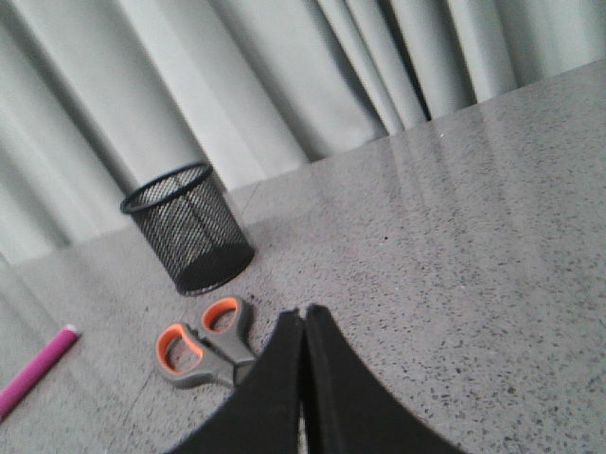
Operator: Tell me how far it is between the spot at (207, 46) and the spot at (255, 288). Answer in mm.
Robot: 336 mm
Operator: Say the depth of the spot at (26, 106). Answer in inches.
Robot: 25.1 in
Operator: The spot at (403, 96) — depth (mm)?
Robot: 589 mm
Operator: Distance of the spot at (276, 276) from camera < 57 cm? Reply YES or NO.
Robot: YES
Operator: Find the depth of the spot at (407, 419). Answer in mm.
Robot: 68 mm
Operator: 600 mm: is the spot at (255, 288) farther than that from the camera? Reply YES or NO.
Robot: NO
